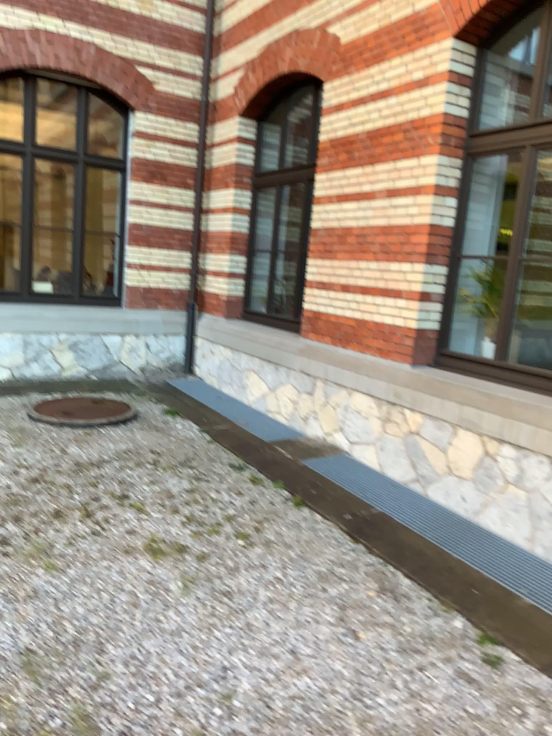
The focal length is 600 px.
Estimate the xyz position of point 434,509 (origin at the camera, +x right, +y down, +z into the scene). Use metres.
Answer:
(1.08, 1.01, 4.08)

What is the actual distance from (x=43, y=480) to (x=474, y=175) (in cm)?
383

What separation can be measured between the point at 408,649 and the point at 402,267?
2.93m

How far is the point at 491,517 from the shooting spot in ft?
12.6

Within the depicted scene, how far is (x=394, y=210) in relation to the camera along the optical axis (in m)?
4.78

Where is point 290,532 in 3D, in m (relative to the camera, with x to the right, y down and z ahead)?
(0.09, 1.05, 3.67)

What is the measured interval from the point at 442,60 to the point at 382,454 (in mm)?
2944

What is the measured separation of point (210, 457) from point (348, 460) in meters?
1.14

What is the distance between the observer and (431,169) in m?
4.47

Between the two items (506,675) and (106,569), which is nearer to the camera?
(506,675)

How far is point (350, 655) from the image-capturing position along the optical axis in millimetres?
2547

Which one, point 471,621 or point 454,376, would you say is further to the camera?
point 454,376

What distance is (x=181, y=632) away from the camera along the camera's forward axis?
260cm

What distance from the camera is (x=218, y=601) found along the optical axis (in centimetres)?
286

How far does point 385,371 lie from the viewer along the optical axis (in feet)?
15.5

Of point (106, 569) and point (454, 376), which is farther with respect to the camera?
point (454, 376)

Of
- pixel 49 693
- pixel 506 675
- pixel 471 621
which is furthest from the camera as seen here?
pixel 471 621

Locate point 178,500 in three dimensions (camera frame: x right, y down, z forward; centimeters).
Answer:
(-64, 93, 399)

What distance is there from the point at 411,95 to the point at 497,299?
1.69 metres

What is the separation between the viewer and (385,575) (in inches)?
129

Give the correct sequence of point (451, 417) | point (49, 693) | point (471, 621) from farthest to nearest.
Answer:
point (451, 417)
point (471, 621)
point (49, 693)

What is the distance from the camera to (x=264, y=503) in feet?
13.4

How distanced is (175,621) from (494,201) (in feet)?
11.5
